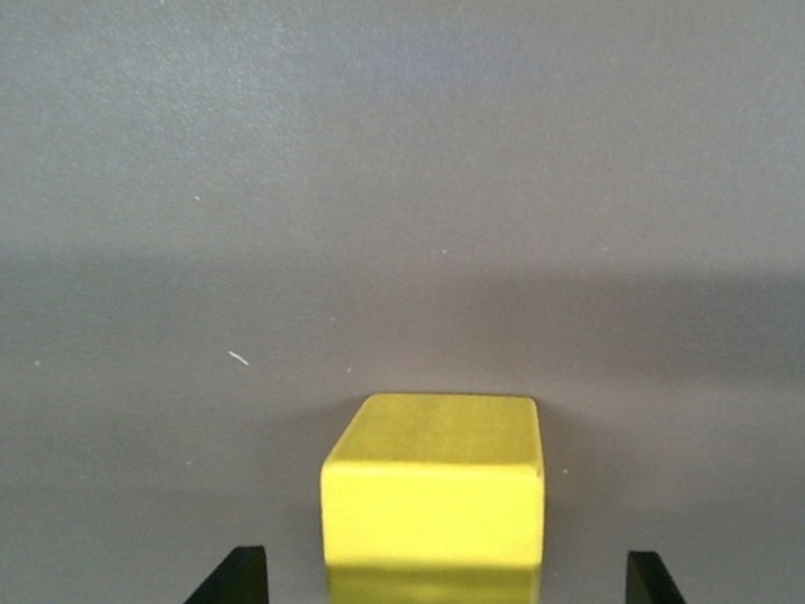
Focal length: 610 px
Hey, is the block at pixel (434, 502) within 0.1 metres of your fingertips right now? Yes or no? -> Yes.
